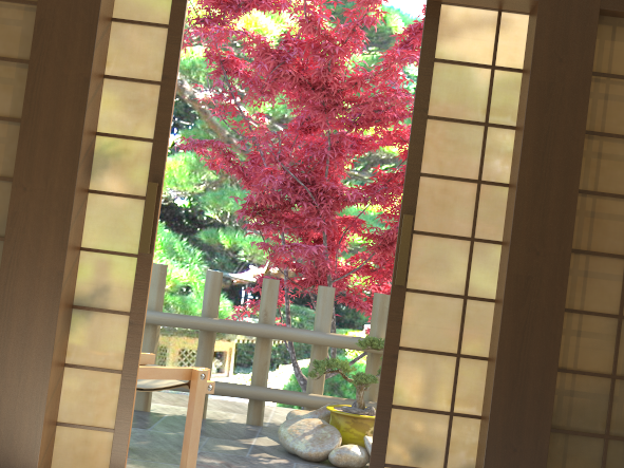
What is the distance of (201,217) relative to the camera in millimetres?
10070

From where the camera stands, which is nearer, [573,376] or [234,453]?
[573,376]

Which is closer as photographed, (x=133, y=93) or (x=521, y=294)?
(x=521, y=294)

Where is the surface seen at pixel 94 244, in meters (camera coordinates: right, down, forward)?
(-0.93, 0.05, 4.05)

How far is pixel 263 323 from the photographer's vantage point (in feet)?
21.6

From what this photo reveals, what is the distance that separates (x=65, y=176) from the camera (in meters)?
3.85

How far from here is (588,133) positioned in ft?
12.8

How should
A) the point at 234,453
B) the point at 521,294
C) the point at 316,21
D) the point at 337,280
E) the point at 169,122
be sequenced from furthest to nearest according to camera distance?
the point at 337,280, the point at 316,21, the point at 234,453, the point at 169,122, the point at 521,294

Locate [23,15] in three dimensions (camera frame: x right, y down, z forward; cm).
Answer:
(-121, -92, 399)

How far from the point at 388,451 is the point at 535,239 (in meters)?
1.09

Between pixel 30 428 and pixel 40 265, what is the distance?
66 cm

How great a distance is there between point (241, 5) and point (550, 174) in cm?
415

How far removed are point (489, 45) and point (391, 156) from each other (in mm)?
6234

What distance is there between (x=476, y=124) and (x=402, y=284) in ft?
2.50

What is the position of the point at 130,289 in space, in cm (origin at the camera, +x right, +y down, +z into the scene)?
(-78, 24, 403)

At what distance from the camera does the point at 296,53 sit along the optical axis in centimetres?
681

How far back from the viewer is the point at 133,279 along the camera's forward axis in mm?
4033

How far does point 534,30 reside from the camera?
12.6ft

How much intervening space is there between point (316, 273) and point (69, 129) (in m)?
3.49

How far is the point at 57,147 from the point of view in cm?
386

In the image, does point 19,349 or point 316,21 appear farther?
point 316,21

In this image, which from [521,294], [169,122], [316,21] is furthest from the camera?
[316,21]

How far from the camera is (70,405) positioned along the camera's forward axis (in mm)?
4017
